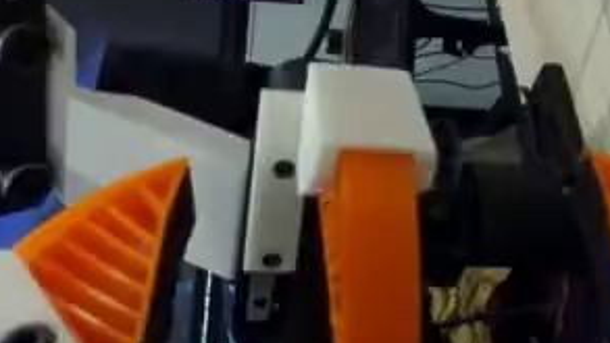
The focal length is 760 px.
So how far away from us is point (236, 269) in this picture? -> around 304 millimetres
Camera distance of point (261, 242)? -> around 282 millimetres
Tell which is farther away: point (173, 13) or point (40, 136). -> point (173, 13)
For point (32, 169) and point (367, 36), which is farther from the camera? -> point (367, 36)
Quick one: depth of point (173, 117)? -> around 313 millimetres
